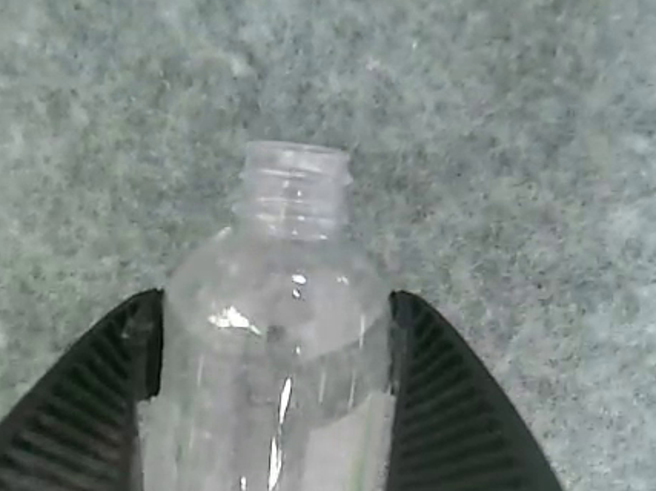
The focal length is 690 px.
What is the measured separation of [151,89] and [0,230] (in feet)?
0.121

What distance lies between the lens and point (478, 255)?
0.474ft

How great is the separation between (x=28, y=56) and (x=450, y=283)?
0.299ft

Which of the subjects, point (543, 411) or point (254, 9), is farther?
point (543, 411)

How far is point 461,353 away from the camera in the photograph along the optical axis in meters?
0.108

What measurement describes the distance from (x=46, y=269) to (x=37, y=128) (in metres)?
0.026

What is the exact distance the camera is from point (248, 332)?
0.128 meters

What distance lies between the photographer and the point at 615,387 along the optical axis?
162 millimetres

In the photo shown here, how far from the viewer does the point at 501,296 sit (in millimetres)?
149

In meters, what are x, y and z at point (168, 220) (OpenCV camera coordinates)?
(-0.030, -0.005, 0.128)

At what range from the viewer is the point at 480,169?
138mm

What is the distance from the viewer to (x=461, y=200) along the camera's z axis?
139 millimetres

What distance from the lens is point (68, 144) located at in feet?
0.394

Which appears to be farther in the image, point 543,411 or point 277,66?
point 543,411

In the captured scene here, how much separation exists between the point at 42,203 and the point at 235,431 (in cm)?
5.6

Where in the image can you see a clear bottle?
[289, 342]

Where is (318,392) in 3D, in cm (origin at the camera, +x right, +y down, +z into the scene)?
(-0.2, 2.8, 13.5)
